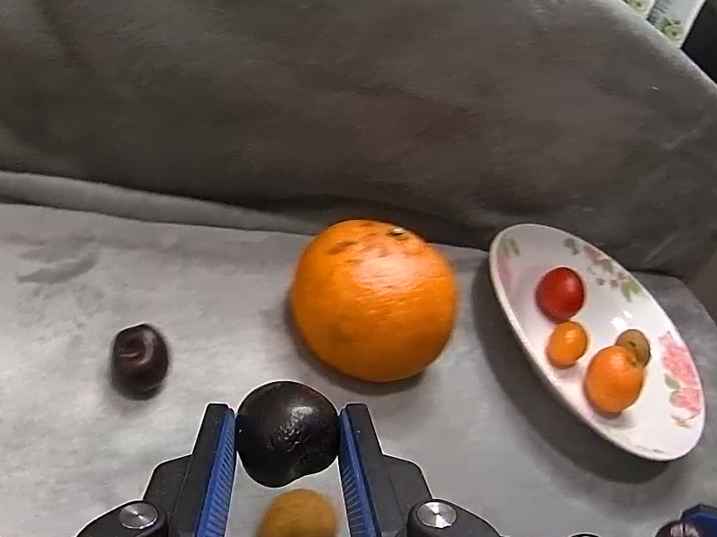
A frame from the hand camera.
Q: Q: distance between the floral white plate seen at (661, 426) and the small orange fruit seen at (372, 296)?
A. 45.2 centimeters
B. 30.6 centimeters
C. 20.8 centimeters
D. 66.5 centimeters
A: C.
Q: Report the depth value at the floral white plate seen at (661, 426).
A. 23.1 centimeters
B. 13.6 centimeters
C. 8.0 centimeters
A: A.
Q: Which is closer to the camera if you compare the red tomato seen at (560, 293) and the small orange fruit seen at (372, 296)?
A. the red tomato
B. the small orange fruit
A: B.
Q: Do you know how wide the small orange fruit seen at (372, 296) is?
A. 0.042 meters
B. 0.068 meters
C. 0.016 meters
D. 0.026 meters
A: B.
